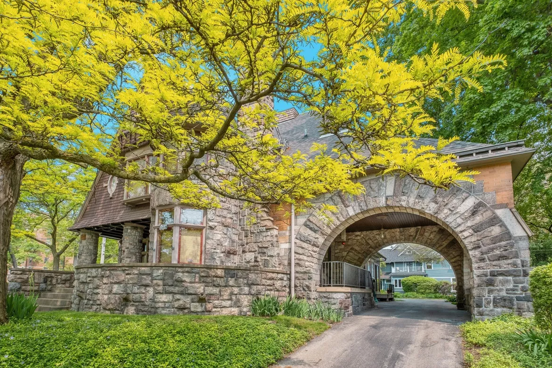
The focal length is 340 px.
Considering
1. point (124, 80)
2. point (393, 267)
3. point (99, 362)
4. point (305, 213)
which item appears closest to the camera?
point (99, 362)

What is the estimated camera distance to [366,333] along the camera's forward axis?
24.5 ft

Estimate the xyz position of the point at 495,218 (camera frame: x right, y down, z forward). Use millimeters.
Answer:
(5149, 813, 7909)

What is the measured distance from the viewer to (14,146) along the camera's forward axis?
5645 mm

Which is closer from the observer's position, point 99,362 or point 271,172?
point 99,362

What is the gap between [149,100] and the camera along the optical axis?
439 cm

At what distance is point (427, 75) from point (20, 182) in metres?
7.17

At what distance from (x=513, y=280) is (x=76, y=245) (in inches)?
954

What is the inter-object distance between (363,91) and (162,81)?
265 centimetres

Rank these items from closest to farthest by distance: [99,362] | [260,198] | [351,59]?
1. [351,59]
2. [99,362]
3. [260,198]

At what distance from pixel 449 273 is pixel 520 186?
3756 centimetres

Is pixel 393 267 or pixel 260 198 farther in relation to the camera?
pixel 393 267

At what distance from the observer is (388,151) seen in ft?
12.5

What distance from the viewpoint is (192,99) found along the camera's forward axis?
4568mm

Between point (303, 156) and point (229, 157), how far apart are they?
1.50 metres

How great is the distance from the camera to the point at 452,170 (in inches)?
141

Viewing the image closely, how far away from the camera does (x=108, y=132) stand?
7.37 metres

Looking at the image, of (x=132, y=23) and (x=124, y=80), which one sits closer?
(x=132, y=23)

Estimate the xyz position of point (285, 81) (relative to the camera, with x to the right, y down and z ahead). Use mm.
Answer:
(121, -1298, 4329)

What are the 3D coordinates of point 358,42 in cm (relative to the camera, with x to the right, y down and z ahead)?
(86, -147, 354)

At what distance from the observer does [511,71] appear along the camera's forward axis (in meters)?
10.4

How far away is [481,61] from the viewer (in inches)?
122

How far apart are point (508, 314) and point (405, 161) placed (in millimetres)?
6059
